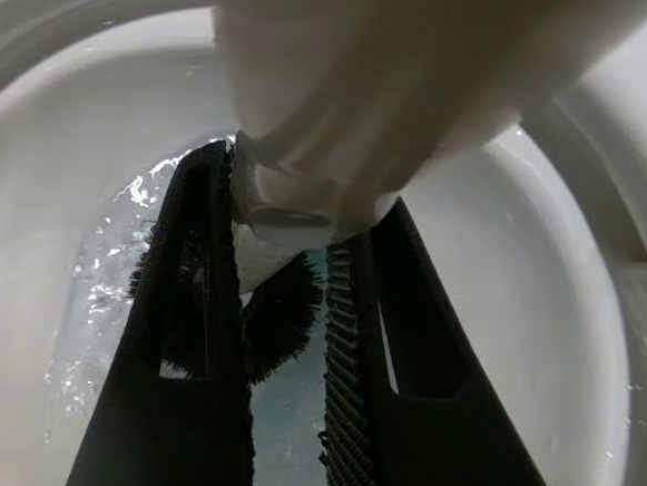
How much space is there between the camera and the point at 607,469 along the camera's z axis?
0.856 ft

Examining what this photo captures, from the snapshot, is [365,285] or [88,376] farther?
[88,376]

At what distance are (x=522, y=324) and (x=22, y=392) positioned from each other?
0.673ft

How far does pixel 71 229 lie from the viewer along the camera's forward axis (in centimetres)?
28.9

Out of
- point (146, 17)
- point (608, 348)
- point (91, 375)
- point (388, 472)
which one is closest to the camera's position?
point (388, 472)

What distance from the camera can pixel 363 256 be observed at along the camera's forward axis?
10.4cm

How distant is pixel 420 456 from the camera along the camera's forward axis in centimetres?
8.2

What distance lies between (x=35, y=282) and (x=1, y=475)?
0.288 ft

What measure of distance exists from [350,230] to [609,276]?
6.57 inches

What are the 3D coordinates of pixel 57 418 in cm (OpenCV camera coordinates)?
(-11.8, 7.8, 30.5)

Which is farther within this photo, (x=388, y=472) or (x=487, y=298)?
(x=487, y=298)

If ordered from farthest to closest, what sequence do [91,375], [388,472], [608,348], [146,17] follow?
[91,375], [608,348], [146,17], [388,472]

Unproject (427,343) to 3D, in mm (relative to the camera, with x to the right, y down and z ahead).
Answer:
(13, 13, 96)

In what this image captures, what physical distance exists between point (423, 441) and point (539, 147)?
0.18 meters

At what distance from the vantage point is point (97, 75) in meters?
0.24

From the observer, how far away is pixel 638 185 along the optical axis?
0.20 meters

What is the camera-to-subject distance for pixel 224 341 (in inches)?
3.56

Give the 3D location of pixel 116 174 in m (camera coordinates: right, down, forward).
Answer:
(-0.085, -0.028, 0.283)

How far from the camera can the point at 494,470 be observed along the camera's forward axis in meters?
0.08

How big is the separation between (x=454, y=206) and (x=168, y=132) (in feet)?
0.36

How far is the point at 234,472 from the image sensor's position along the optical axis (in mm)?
77

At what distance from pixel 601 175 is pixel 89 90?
0.17m
